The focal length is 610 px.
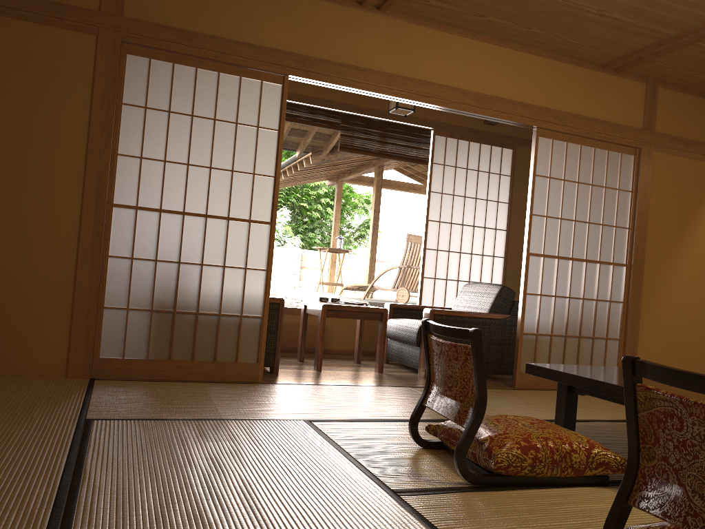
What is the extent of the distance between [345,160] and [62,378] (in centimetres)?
537

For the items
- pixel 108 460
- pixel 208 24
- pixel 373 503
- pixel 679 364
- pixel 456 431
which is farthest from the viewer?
pixel 679 364

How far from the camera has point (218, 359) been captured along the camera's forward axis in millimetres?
6386

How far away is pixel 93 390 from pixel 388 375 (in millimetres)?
2168

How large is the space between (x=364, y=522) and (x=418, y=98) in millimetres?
3117

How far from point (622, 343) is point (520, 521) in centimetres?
345

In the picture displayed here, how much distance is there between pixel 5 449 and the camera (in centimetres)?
208

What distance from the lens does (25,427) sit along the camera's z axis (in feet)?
7.81

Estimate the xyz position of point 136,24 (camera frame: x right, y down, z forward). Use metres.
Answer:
(-1.24, -1.45, 3.50)

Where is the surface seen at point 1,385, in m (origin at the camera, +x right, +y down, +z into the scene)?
(-1.78, 0.55, 3.10)

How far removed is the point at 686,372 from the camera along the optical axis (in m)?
1.32

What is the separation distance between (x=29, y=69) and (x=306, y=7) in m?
1.67

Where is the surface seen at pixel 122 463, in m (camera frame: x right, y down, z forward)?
(-0.77, 0.63, 2.04)

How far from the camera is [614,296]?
758 cm

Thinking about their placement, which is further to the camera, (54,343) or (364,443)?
(54,343)

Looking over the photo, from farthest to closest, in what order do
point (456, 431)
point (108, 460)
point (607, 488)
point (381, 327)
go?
point (381, 327), point (456, 431), point (607, 488), point (108, 460)

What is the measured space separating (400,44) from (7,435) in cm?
325

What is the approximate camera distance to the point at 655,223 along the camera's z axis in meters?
4.92

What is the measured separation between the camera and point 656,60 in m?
4.51

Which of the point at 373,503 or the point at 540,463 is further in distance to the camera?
the point at 540,463

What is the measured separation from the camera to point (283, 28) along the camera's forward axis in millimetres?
3819

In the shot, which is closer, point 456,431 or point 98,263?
point 456,431

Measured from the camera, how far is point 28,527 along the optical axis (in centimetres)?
149
